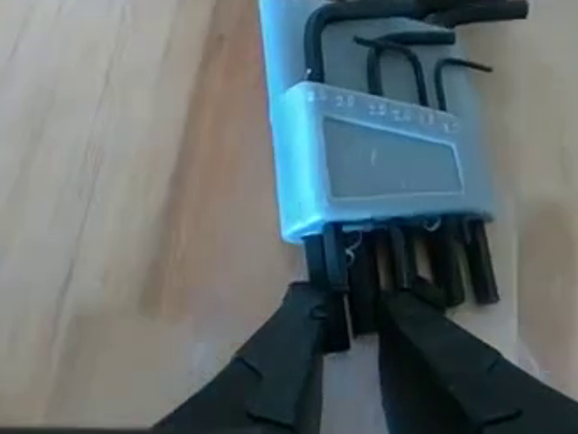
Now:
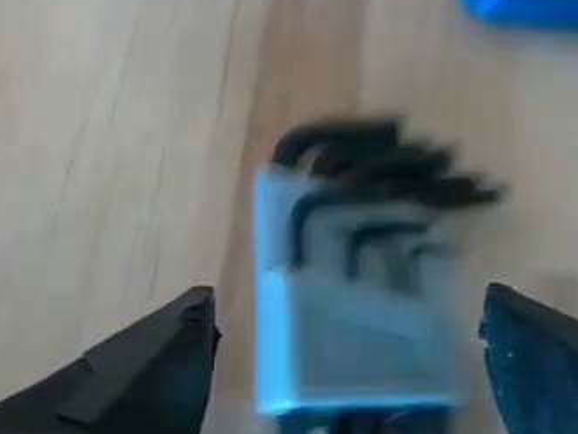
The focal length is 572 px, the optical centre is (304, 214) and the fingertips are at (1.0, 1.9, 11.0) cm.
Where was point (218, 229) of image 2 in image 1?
[167, 145]
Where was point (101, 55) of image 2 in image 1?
out of view
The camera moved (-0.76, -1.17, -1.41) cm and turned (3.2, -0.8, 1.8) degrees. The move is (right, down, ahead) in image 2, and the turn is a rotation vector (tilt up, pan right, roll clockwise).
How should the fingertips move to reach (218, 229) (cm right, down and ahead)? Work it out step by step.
Same point in image 1: (167, 145)
Lens distortion: small
With the camera's turn undone = (167, 145) rotated by (-3.2, 0.8, -1.8) degrees = (174, 182)
Disparity in y = 182 - 229 = -47 px
Pixels from centre = 182 - 214 = -32 px
Depth = (focal length * move down - pixels from centre * move ahead) / disparity = (572 * (-1.17) - (-32) * (-1.41)) / (-47) = (-669.24 - 45.12) / (-47) = -714.36 / (-47) = 15.2 cm
Right of the camera = (x - centre x) * depth / focal length = (218 - 304) * 15.2 / 572 = -2.3 cm
Down from the camera = (y - centre y) * depth / focal length = (229 - 214) * 15.2 / 572 = 0.4 cm
From the fingertips = (right, down, depth) - fingertips = (-2.3, 0.4, 15.2) - (1.0, 1.9, 11.0) = (-3.3, -1.5, 4.2) cm
Between the fingers? no
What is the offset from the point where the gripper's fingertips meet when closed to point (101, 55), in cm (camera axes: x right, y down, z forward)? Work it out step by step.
Same point in image 1: out of view, so can't triangulate
Depth: about 16.7 cm
Right of the camera = (x - centre x) * depth / focal length = (101 - 304) * 16.7 / 572 = -5.9 cm
Down from the camera = (y - centre y) * depth / focal length = (55 - 214) * 16.7 / 572 = -4.6 cm
From the fingertips = (right, down, depth) - fingertips = (-5.9, -4.6, 16.7) - (1.0, 1.9, 11.0) = (-6.9, -6.5, 5.7) cm
Between the fingers? no
